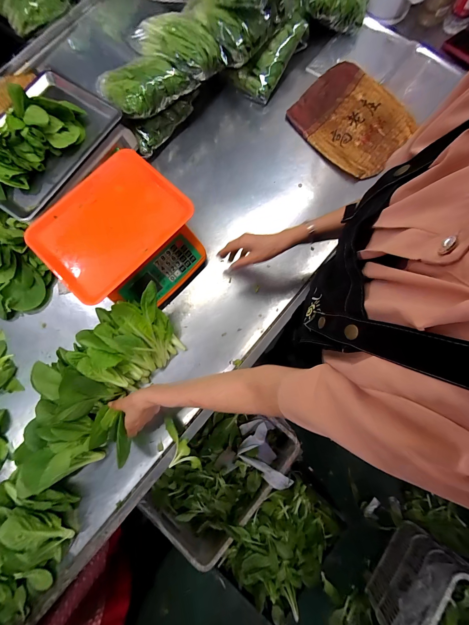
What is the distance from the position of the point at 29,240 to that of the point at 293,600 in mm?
1482

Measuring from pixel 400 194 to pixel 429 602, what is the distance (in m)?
1.486

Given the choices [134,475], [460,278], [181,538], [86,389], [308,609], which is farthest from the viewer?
[308,609]

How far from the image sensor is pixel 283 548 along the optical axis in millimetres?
940

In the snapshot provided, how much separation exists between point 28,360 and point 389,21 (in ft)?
4.310

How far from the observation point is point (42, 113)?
1.696 feet

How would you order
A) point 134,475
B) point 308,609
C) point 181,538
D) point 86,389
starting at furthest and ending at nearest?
1. point 308,609
2. point 181,538
3. point 134,475
4. point 86,389

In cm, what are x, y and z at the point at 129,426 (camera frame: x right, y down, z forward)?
(-20.7, 22.4, 49.0)

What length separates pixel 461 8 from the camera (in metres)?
0.639

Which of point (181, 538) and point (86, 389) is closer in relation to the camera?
point (86, 389)

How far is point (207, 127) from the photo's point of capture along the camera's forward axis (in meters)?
0.707

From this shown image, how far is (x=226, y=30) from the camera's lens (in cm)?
57.5

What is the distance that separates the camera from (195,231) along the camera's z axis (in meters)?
0.636

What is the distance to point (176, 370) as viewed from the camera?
572mm

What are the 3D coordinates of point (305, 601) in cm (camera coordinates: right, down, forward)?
(34.8, 140.8, 121.3)

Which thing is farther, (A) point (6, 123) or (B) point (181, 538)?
(B) point (181, 538)

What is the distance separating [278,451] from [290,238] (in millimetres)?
967

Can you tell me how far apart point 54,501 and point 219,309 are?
0.515 m

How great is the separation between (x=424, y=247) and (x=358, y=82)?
0.732m

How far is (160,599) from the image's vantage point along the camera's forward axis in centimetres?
116.9

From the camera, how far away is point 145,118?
609 mm

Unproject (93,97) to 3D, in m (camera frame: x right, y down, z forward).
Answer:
(-0.330, -0.503, 0.583)

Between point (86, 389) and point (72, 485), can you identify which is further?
point (72, 485)
